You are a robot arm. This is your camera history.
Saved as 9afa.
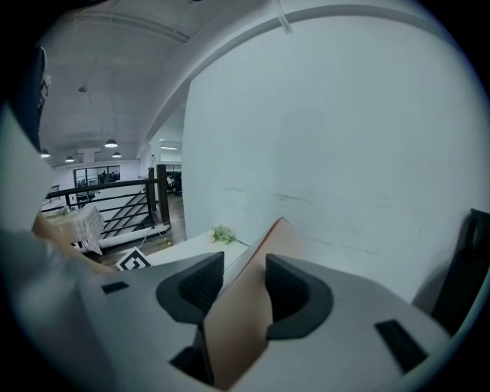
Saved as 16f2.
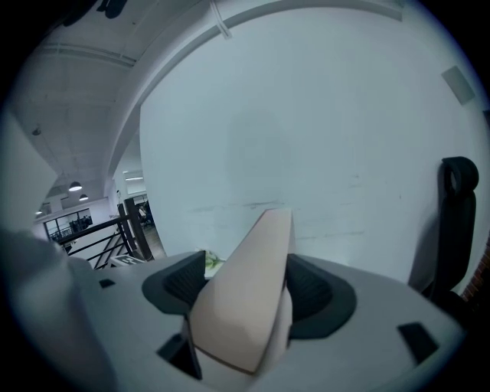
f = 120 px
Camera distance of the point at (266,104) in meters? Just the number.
0.363
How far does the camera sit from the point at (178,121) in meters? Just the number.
0.544
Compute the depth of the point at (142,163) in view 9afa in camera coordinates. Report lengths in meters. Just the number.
3.822
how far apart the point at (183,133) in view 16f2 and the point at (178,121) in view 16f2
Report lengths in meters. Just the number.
0.101
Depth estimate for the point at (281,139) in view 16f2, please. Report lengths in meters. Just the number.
0.373
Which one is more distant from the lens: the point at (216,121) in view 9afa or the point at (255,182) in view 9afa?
point at (216,121) in view 9afa
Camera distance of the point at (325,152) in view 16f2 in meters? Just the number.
0.325
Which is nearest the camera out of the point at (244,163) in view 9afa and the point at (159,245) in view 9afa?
point at (244,163) in view 9afa
